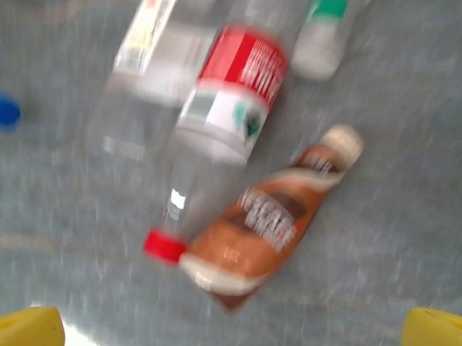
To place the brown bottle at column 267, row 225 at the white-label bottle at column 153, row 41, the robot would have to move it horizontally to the left in the image.
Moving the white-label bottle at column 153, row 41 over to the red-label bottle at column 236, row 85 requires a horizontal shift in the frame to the right.
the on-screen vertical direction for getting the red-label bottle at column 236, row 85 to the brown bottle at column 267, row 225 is down
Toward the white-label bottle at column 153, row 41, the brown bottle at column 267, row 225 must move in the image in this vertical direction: up.
